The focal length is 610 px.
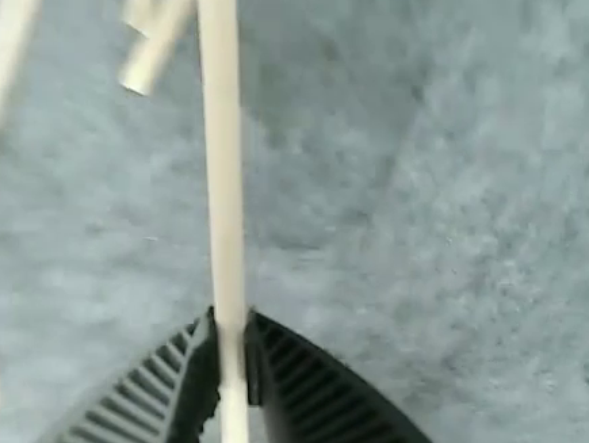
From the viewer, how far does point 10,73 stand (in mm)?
206

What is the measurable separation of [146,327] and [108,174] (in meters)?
0.057

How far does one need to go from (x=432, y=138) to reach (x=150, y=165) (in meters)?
0.097

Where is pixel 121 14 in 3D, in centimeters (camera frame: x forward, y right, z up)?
(20.1, -5.7, 6.8)

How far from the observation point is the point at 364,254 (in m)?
0.216

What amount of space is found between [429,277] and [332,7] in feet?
0.319

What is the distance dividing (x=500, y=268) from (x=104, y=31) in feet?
0.516

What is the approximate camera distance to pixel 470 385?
22.5 centimetres

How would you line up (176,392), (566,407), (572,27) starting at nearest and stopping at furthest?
(176,392) < (572,27) < (566,407)

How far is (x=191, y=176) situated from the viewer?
8.34 inches

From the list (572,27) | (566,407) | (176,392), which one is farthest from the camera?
(566,407)

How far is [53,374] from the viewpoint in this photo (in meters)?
0.226

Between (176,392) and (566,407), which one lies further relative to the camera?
(566,407)

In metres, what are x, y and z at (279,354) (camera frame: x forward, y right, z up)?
(0.115, -0.003, -0.025)

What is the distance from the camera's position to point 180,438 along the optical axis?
0.093m

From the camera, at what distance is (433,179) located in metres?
0.211

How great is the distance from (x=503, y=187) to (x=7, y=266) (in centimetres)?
17.8

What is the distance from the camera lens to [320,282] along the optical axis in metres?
0.219

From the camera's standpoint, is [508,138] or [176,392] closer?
[176,392]

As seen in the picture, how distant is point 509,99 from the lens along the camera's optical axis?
0.677ft

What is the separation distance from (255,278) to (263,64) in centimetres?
7.4

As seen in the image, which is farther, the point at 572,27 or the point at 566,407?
the point at 566,407

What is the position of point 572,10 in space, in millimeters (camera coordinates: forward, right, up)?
(200, 89, 67)
